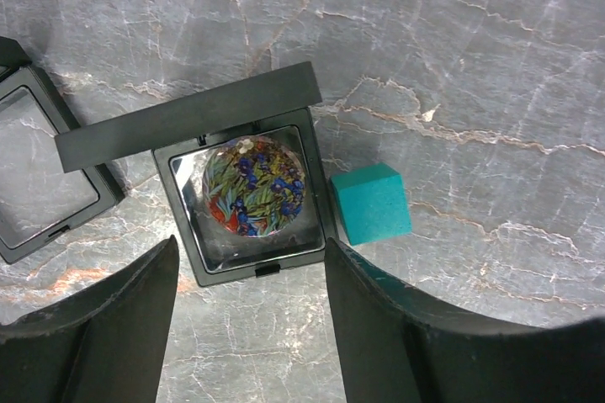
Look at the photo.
Operator: Determine whether the gripper is lined up with the open black display box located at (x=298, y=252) to a tolerance of 14 millimetres. (yes/no)
Robot: no
Operator: Distance from the end of the fingers to the brooch, please. Answer in millimeters. Tell me briefly.
Robot: Around 25 millimetres to the brooch.
Operator: Please check if the fingers are aligned to the teal cube within 20 millimetres. (yes/no)
Robot: no
Operator: How much further along its pointing direction must the tool tip go to reach the level of the teal cube, in millimeters? Tell me briefly.
Robot: The teal cube: 9 millimetres.
Operator: Measured only along the gripper's pointing direction, how far away from the fingertips is the open black display box, in millimeters? Tell me briefly.
Robot: Around 10 millimetres to go.
